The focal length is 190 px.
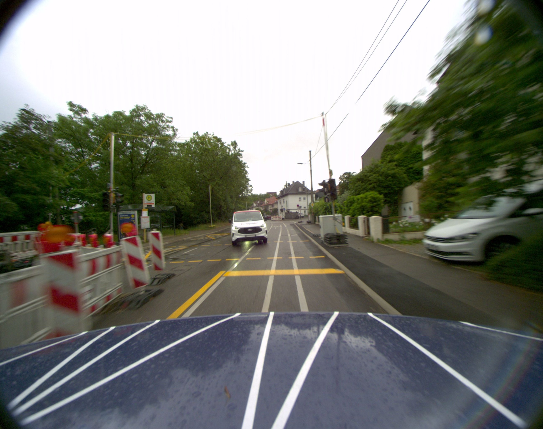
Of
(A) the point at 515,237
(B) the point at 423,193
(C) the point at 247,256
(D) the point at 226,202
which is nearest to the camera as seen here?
(A) the point at 515,237

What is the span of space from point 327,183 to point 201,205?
94.1 ft

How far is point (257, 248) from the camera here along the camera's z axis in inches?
384

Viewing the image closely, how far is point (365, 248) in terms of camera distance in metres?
8.23

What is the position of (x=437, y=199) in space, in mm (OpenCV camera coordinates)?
(9722, -986, 11233)

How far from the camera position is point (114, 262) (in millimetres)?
3724

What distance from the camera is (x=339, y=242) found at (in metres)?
8.10

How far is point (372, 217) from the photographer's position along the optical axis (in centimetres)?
1000

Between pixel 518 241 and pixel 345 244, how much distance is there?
4.64 metres

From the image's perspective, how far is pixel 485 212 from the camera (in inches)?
144

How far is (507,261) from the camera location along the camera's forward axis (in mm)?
3501

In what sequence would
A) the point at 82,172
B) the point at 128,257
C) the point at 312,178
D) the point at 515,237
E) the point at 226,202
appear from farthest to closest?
the point at 226,202 → the point at 312,178 → the point at 82,172 → the point at 515,237 → the point at 128,257

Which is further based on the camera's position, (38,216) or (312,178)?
(312,178)

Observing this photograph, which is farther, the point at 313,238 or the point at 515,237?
the point at 313,238

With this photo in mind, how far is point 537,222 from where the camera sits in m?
3.42

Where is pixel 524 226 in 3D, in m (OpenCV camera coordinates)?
(5.35, 0.21, 4.05)

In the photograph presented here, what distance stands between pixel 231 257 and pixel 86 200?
13.0 m

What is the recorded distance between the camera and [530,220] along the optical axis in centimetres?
397

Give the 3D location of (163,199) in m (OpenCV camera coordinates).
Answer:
(-10.45, -1.63, 18.27)

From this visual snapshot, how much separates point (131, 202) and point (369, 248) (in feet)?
61.0

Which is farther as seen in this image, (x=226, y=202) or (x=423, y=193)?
(x=226, y=202)

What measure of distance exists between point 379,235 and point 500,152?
6072 mm

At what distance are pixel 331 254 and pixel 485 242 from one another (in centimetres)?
424
